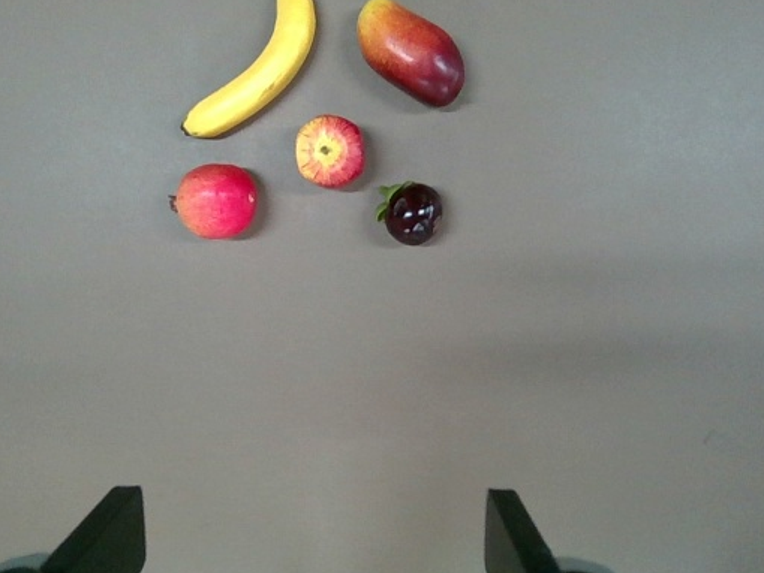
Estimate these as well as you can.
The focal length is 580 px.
the apple at (331,157) camera distance = 54.4 centimeters.
planar gripper move to the dark purple round fruit at (411,210) = Right: 6.8 centimeters / up: 11.3 centimeters.
the apple at (331,157) up/down from approach axis (gripper frame) = Up: 16.1 centimeters.
the dark purple round fruit at (411,210) forward offset from the fingertips along the gripper's axis = 40.6 centimeters.
